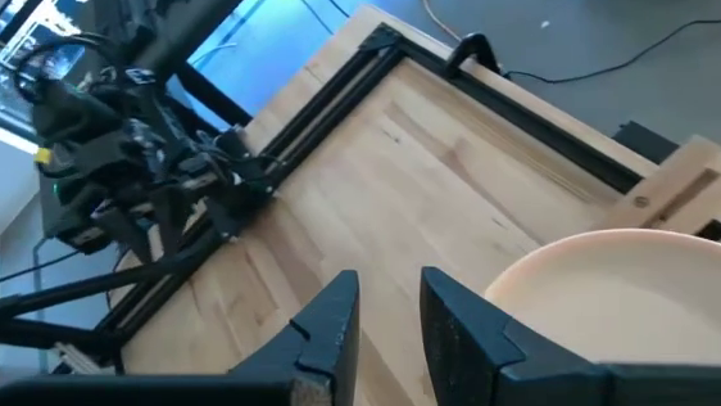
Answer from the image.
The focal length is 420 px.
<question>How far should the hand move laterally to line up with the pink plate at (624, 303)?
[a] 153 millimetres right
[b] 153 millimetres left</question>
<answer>a</answer>
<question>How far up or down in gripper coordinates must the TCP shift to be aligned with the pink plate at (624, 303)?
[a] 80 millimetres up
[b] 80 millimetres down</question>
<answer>b</answer>
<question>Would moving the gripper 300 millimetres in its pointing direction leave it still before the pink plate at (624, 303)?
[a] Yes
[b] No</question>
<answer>b</answer>
